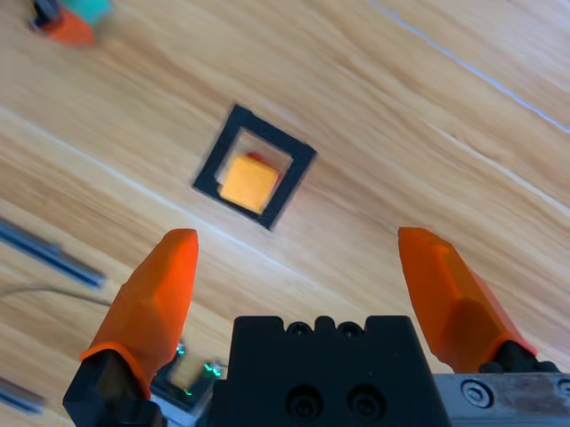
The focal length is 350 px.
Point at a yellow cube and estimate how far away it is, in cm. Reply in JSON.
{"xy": [250, 180], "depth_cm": 30.5}
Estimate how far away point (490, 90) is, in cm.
36.3
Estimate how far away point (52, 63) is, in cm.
36.2
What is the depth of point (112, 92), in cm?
36.8
